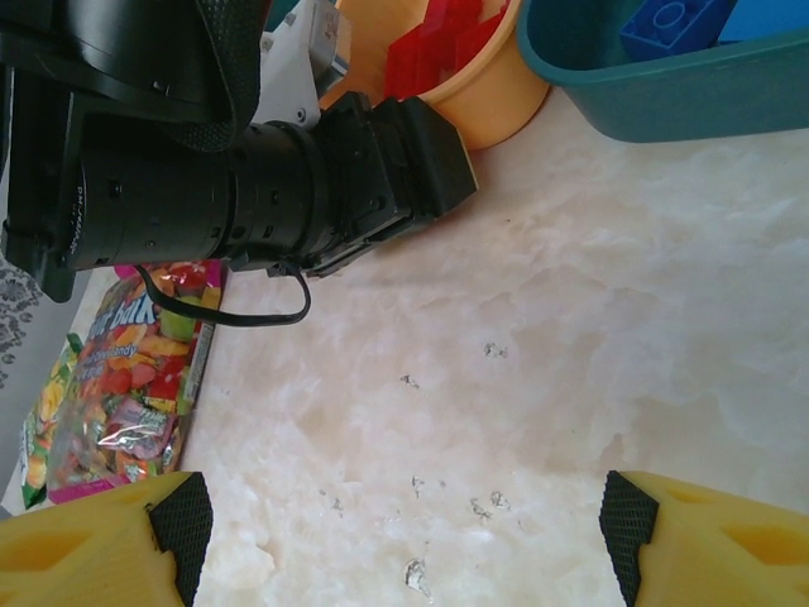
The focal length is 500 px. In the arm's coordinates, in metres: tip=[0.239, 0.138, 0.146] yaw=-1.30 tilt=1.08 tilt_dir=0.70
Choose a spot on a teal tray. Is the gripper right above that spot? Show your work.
Teal tray: pixel (746, 87)
Going straight down, the gripper lands at: (628, 528)
Gap right in the picture ~ 0.082 m
Gap up in the picture ~ 0.136 m
Picture right, in the arm's axes = (cos(yaw), sin(yaw)) = (cos(-1.30), sin(-1.30)) = (0.267, -0.964)
Picture up, in the arm's axes = (-sin(yaw), cos(yaw)) = (0.964, 0.267)
Move = gap right * picture right + gap up * picture up = 0.082 * (0.267, -0.964) + 0.136 * (0.964, 0.267) = (0.153, -0.043) m
Target = tip + move = (0.239, 0.138) + (0.153, -0.043) = (0.392, 0.095) m
Length of the move = sqrt(0.153**2 + (-0.043)**2) = 0.159 m
Lined up (within 0.02 m)? 0.159 >= 0.02, so no
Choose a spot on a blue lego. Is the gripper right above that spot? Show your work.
Blue lego: pixel (754, 19)
Going straight down, the gripper lands at: (628, 528)
Gap right in the picture ~ 0.095 m
Gap up in the picture ~ 0.173 m
Picture right, in the arm's axes = (cos(yaw), sin(yaw)) = (cos(-1.30), sin(-1.30)) = (0.267, -0.964)
Picture up, in the arm's axes = (-sin(yaw), cos(yaw)) = (0.964, 0.267)
Move = gap right * picture right + gap up * picture up = 0.095 * (0.267, -0.964) + 0.173 * (0.964, 0.267) = (0.192, -0.045) m
Target = tip + move = (0.239, 0.138) + (0.192, -0.045) = (0.431, 0.093) m
Length of the move = sqrt(0.192**2 + (-0.045)**2) = 0.197 m
Lined up (within 0.02 m)? 0.197 >= 0.02, so no
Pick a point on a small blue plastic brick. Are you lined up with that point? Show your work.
Small blue plastic brick: pixel (666, 28)
Going straight down, the gripper lands at: (628, 528)
Gap right in the picture ~ 0.069 m
Gap up in the picture ~ 0.204 m
Picture right, in the arm's axes = (cos(yaw), sin(yaw)) = (cos(-1.30), sin(-1.30)) = (0.267, -0.964)
Picture up, in the arm's axes = (-sin(yaw), cos(yaw)) = (0.964, 0.267)
Move = gap right * picture right + gap up * picture up = 0.069 * (0.267, -0.964) + 0.204 * (0.964, 0.267) = (0.215, -0.012) m
Target = tip + move = (0.239, 0.138) + (0.215, -0.012) = (0.454, 0.126) m
Length of the move = sqrt(0.215**2 + (-0.012)**2) = 0.215 m
Lined up (within 0.02 m)? 0.215 >= 0.02, so no
